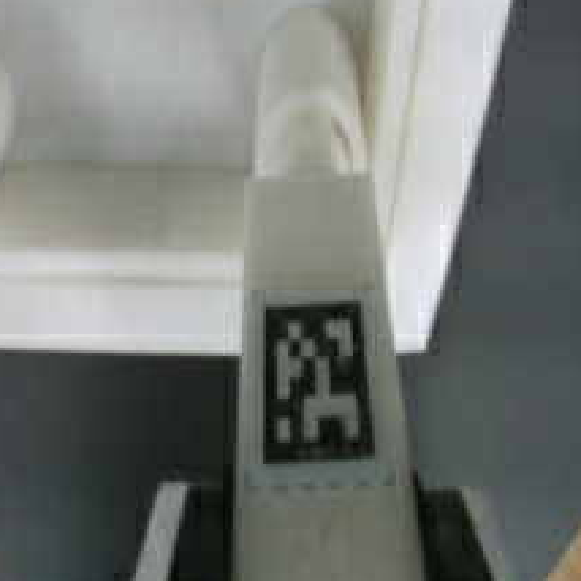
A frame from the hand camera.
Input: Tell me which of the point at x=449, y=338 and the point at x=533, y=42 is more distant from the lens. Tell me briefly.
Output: The point at x=449, y=338.
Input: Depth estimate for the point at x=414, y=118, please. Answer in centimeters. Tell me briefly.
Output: 12.5 centimetres or so.
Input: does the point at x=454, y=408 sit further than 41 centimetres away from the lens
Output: no
